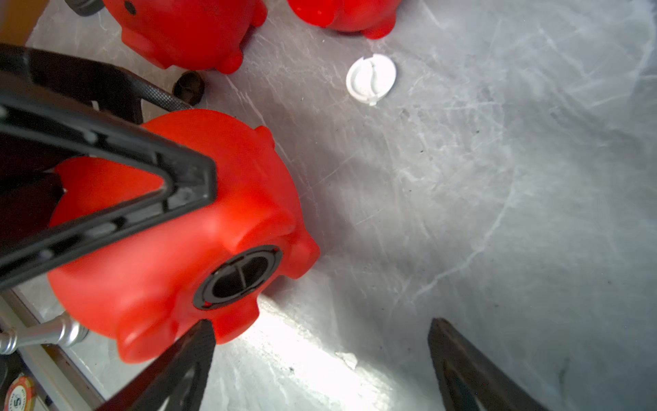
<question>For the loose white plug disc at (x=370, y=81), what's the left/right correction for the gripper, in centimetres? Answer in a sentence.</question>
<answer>The left/right displacement of the loose white plug disc at (x=370, y=81) relative to the tool tip is 3.5 centimetres to the right.</answer>
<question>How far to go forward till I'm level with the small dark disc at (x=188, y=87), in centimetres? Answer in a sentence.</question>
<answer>The approach-axis offset between the TCP and the small dark disc at (x=188, y=87) is 18.9 centimetres.</answer>
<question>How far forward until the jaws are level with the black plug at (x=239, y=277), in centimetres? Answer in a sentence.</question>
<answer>Projected onto the approach axis, the distance from the fingertips to the black plug at (x=239, y=277) comes to 2.0 centimetres.</answer>
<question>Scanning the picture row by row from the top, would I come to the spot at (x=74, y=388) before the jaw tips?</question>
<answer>No.</answer>
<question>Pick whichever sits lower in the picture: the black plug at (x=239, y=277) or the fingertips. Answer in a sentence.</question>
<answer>In the picture, the fingertips appear lower than the black plug at (x=239, y=277).</answer>
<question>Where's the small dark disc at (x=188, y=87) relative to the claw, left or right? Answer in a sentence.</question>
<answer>With respect to the fingers, the small dark disc at (x=188, y=87) is located on the left.</answer>
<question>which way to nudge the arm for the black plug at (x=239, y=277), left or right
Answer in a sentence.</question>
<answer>For alignment with the black plug at (x=239, y=277), the direction of travel is left.</answer>
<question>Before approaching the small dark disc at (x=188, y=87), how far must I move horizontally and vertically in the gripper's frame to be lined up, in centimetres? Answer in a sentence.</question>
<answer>To center the small dark disc at (x=188, y=87) on the tool axis, the gripper moves 13.6 centimetres to the left and 7.9 centimetres up.</answer>
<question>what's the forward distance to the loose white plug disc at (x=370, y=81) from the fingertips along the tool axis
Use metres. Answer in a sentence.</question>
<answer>The forward offset of the loose white plug disc at (x=370, y=81) from the gripper's fingertips along the tool axis is 0.129 metres.</answer>
